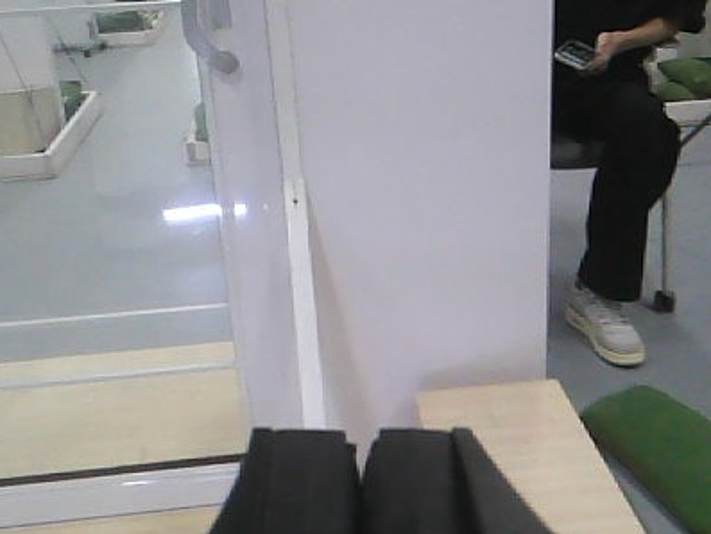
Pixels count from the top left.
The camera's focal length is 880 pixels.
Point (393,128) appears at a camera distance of 1.4 meters.
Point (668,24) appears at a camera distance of 2.0 meters.
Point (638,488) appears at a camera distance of 1.6 meters.
